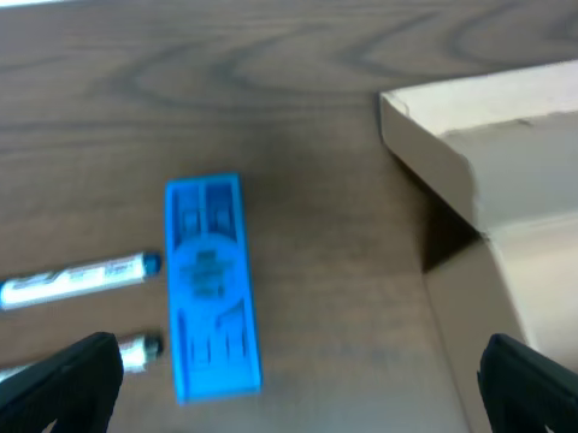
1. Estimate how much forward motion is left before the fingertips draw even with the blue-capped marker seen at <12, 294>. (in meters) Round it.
0.13 m.
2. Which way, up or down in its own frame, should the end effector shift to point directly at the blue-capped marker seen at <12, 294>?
Down.
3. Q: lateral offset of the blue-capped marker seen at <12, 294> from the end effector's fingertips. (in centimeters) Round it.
Left: 18 cm.
